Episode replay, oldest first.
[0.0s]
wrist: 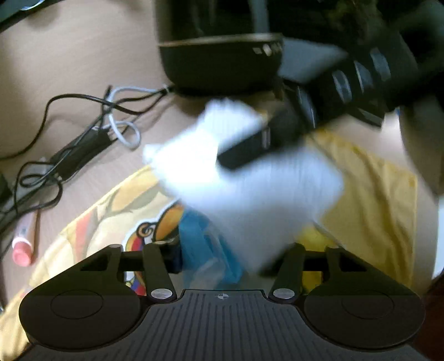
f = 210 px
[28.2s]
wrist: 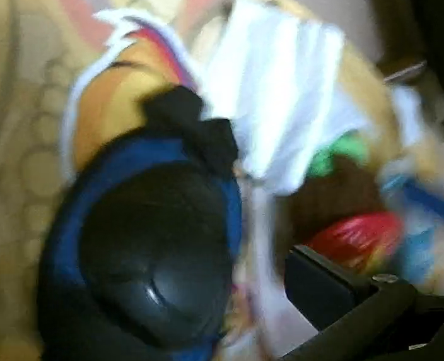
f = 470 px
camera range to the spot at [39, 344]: 16cm.
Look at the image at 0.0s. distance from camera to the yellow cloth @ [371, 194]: 21cm.
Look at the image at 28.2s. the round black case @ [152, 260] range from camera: 18cm.
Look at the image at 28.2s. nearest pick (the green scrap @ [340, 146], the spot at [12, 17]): The spot at [12, 17].
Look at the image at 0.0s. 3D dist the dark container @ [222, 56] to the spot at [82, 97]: 21cm.
